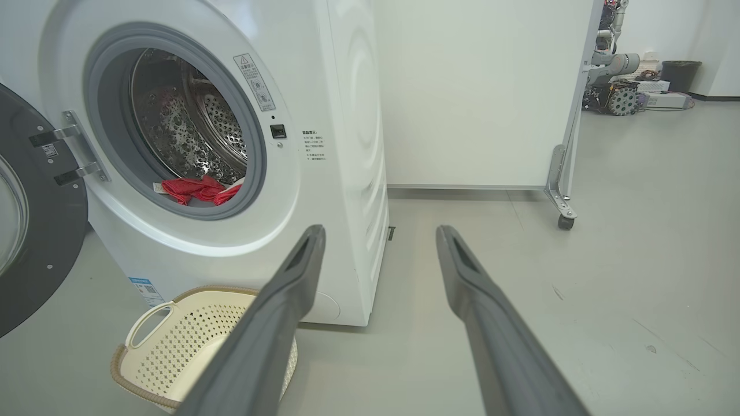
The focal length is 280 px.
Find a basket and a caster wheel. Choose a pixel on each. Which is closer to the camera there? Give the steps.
Basket: at (158, 366), depth ≈ 55.4 cm
Caster wheel: at (563, 221), depth ≈ 89.8 cm
Comparison: 55.4 < 89.8
Closer to the camera: basket
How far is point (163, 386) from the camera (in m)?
0.552
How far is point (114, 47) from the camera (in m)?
0.407
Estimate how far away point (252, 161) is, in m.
0.466
